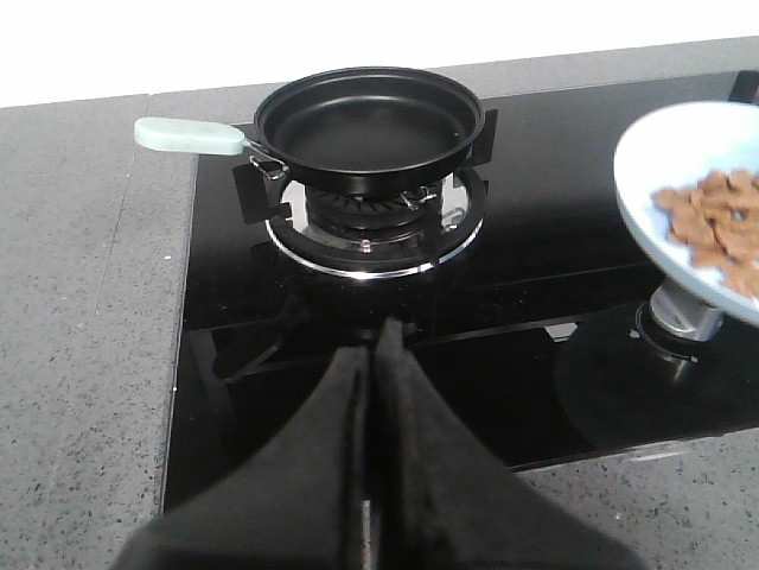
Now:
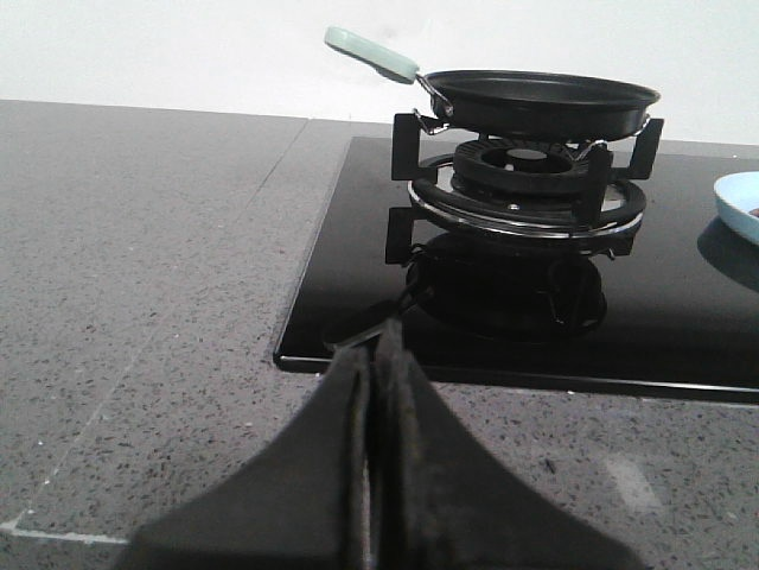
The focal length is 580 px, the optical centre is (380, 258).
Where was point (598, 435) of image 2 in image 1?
hidden
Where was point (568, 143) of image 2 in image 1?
[403, 191]
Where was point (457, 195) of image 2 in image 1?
[312, 236]
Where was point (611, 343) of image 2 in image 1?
hidden
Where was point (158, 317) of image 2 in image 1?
[43, 491]
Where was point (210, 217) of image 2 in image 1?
[67, 313]
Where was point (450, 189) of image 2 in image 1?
[305, 222]
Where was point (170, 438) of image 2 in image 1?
out of view
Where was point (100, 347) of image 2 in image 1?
out of view
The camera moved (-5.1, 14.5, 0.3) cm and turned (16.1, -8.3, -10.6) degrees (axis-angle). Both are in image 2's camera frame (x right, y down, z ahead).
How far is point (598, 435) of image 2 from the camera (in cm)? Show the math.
Match in image 1: hidden, so can't triangulate
Estimated depth ≈ 22.3 cm
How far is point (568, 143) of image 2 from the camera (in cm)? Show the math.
Match in image 1: (403, 191)
Lens distortion: small
Corrected for the turn = (403, 191) rotated by (-16.1, 8.3, 10.6) degrees = (486, 368)
Parallax in y = 368 − 143 = 225 px
Pixels from centre = 368 − 258 = 110 px
Depth = (focal length × move down − pixels from centre × move ahead) ÷ parallax = (580 × 14.5 − 110 × 0.3) ÷ 225 = (8410 − 33) ÷ 225 = 8377 ÷ 225 = 37.2 cm
